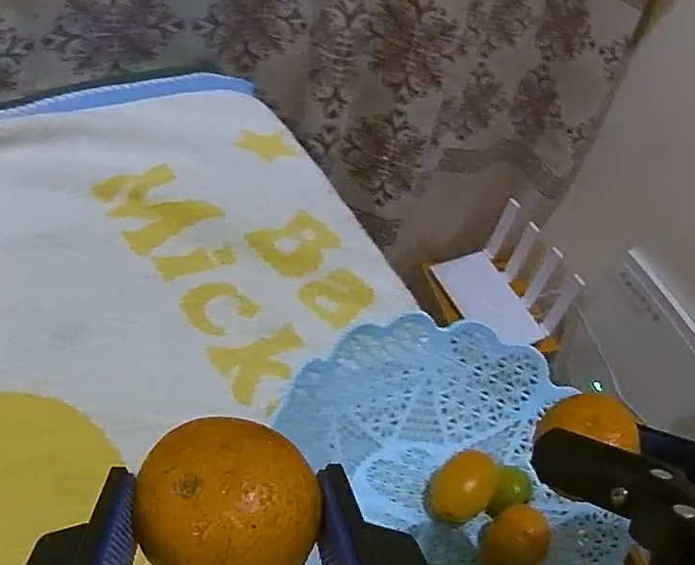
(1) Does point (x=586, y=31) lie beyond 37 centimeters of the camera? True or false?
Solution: true
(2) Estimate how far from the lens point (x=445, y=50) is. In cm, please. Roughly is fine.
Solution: 63 centimeters
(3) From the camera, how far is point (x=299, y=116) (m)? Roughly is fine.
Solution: 0.66 meters
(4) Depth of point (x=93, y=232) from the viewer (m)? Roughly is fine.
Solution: 0.39 meters
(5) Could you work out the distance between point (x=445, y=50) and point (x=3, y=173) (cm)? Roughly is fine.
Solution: 48 centimeters
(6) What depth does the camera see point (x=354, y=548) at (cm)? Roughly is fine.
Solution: 9 centimeters
